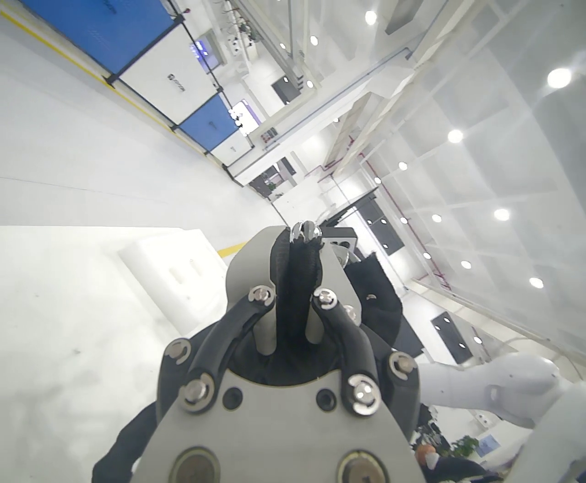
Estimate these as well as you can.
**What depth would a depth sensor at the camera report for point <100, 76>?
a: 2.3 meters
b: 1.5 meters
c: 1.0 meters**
a

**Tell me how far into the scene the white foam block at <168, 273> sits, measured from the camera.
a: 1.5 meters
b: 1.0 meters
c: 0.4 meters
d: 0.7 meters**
c

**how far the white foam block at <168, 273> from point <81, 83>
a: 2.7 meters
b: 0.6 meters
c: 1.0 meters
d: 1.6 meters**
a

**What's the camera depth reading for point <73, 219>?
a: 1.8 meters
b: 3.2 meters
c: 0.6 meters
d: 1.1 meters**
d

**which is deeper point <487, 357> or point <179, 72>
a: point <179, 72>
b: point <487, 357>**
b

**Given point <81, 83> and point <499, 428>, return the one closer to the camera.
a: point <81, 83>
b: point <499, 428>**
a

